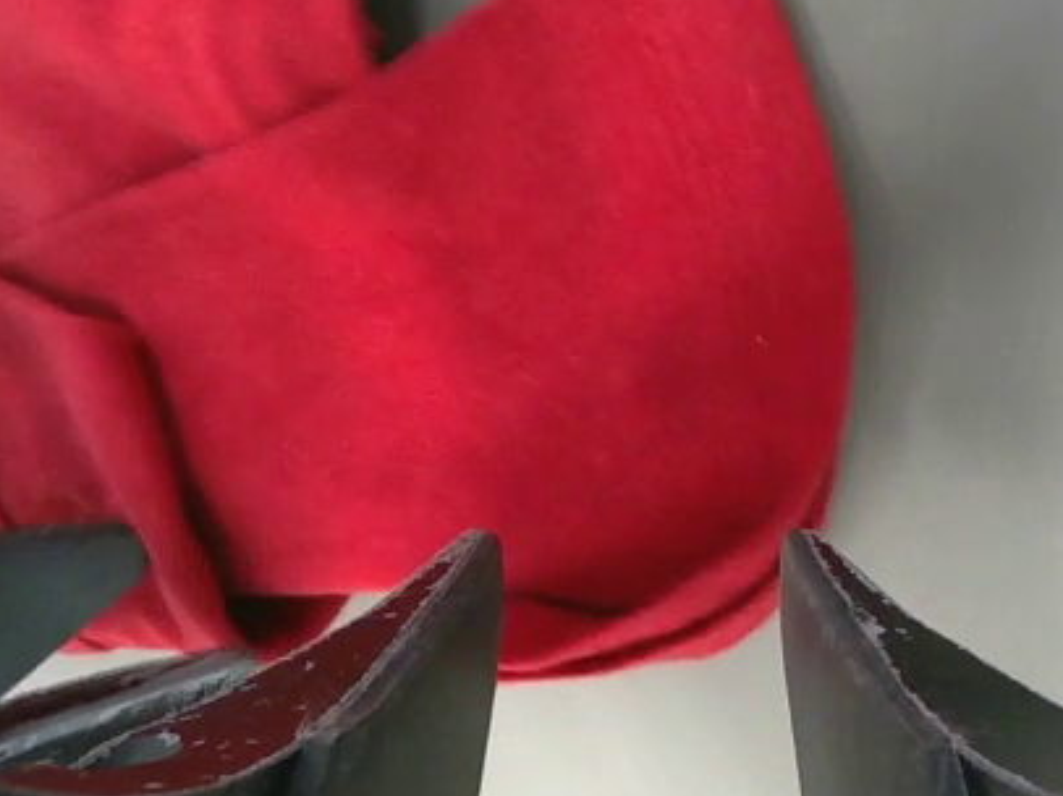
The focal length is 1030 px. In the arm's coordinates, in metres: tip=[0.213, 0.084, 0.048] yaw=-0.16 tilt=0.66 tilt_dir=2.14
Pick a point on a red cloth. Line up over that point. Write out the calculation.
Red cloth: pixel (221, 281)
Where the gripper would land: (722, 466)
Error right in the image: about -0.096 m
Error up in the image: about 0.023 m
Image right, in the arm's axes = (cos(yaw), sin(yaw)) = (cos(-0.16), sin(-0.16)) = (0.987, -0.159)
Image up, in the arm's axes = (-sin(yaw), cos(yaw)) = (0.159, 0.987)
Move = error right * image right + error up * image up = -0.096 * (0.987, -0.159) + 0.023 * (0.159, 0.987) = (-0.091, 0.038) m
New position = tip + move = (0.213, 0.084) + (-0.091, 0.038) = (0.122, 0.122) m
Distance to move = sqrt((-0.091)^2 + 0.038^2) = 0.099 m
Already lined up (within 0.02 m)? 0.099 >= 0.02, so no
